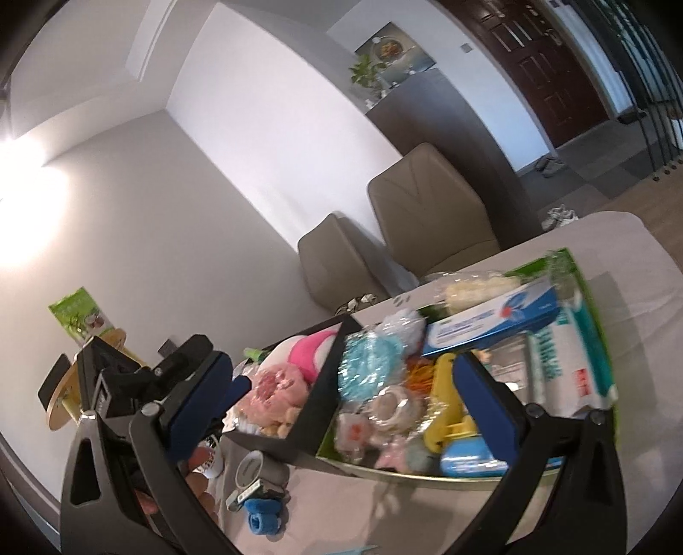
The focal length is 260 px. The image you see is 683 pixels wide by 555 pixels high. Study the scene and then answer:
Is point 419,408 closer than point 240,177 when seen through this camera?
Yes

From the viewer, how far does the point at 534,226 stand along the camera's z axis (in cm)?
93.2

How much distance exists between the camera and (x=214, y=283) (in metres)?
1.176

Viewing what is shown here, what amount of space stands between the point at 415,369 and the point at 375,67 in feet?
4.443

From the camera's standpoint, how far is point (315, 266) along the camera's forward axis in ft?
4.816

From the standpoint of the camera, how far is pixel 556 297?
151 mm

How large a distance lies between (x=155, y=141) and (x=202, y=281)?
3.199 feet

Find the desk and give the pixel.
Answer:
(606, 239)

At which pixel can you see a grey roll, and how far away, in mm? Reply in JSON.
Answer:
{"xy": [261, 470], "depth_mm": 306}

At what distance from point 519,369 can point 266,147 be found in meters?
1.434

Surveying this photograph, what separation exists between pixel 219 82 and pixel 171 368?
1579mm

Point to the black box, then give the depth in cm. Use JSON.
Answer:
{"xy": [329, 363], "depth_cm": 29.7}

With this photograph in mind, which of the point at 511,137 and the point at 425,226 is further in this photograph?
the point at 511,137

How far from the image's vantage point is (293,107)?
3.432 feet

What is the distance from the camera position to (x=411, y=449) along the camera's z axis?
0.553 feet

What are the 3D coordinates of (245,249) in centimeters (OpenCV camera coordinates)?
(-53.9, -15.6, 136.6)

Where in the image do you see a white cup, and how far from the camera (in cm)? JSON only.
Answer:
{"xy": [212, 465], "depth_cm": 42.8}

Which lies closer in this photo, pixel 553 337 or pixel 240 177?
pixel 553 337

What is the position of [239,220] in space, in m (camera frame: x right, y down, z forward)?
(-0.599, -0.333, 1.400)

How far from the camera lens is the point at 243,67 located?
94.9 cm

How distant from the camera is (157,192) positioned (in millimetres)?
1084

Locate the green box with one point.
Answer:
(581,284)
